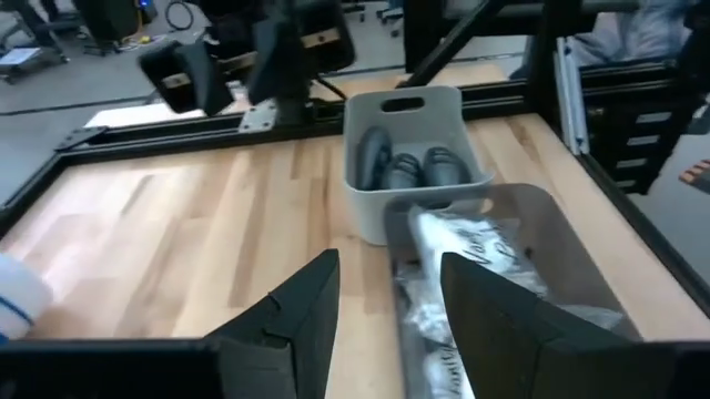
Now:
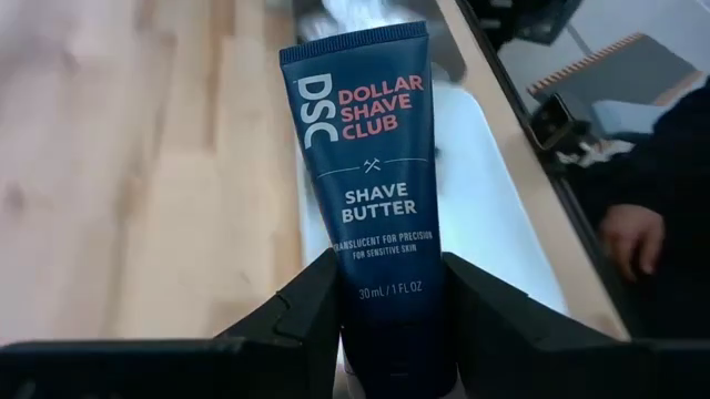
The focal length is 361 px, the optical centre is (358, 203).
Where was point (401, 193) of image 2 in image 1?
out of view
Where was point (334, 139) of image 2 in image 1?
out of view
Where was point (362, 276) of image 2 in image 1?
moved
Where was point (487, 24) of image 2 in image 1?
[630, 163]
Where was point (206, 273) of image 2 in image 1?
out of view
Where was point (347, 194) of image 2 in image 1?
out of view
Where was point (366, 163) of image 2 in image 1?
out of view
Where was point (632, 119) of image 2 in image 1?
out of view
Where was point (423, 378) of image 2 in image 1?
moved
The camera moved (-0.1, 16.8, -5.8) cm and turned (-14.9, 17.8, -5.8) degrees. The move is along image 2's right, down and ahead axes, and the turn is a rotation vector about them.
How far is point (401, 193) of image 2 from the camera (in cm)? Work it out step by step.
Match in image 1: out of view, so can't triangulate
Depth by eye ≈ 8.6 cm
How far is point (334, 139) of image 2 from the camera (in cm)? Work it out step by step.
Match in image 1: out of view, so can't triangulate
Depth by eye ≈ 8.7 cm
